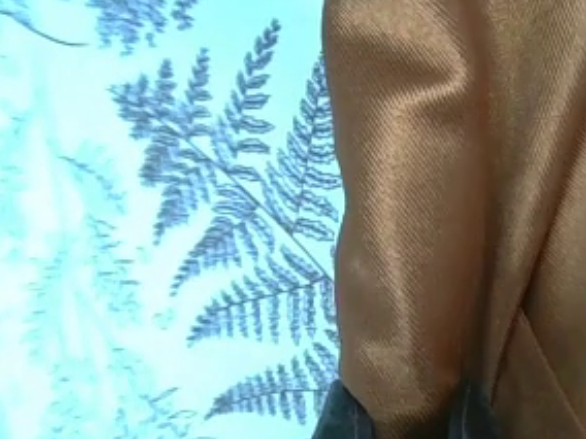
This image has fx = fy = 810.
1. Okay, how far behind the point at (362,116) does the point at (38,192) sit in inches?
4.2 inches
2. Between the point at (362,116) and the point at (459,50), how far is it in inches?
0.7 inches
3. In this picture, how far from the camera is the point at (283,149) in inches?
7.0 inches
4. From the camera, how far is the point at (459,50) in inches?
4.8 inches
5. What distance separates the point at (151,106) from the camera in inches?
8.0 inches
